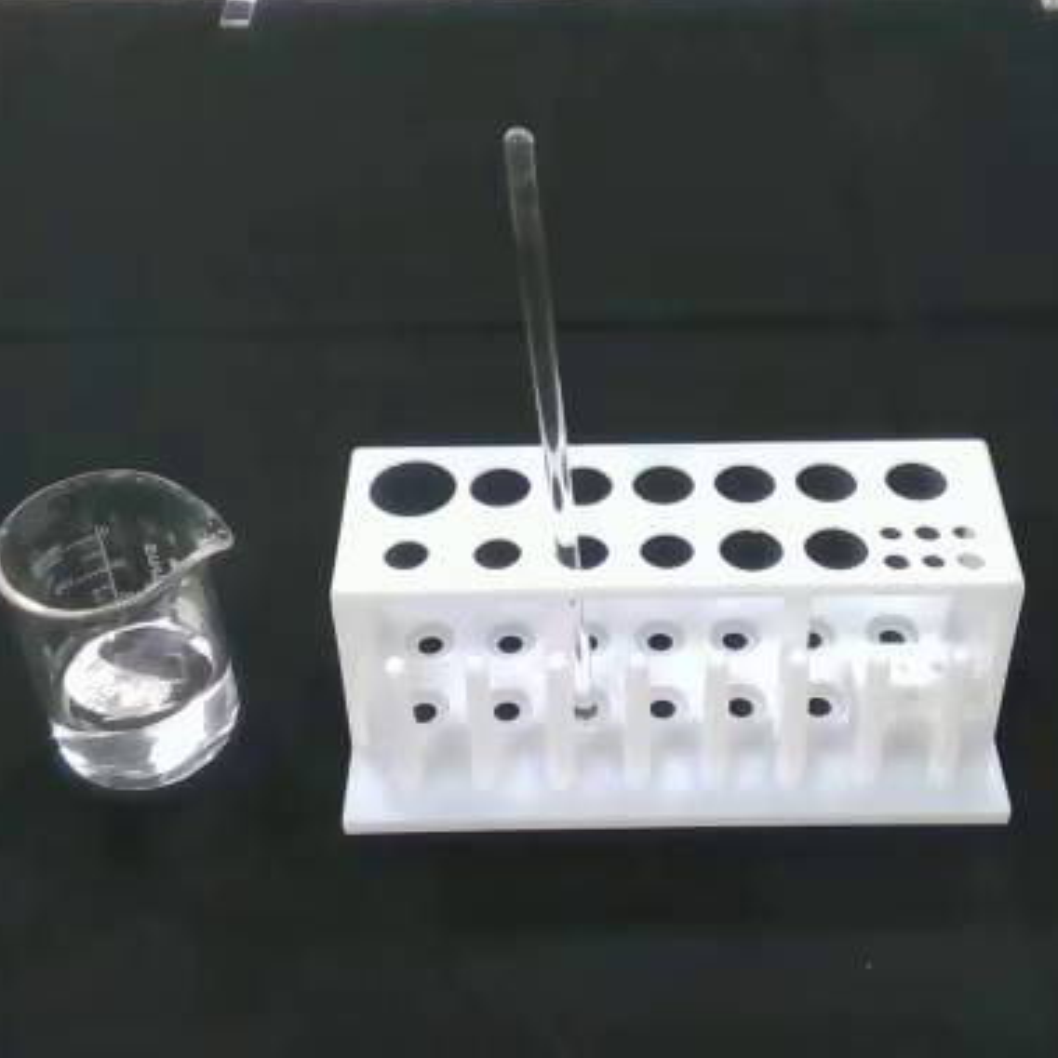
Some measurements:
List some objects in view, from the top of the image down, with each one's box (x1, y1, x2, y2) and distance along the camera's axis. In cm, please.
- glass stirring rod: [505, 128, 597, 717], 47.0 cm
- white test tube rack: [332, 441, 1025, 832], 58.9 cm

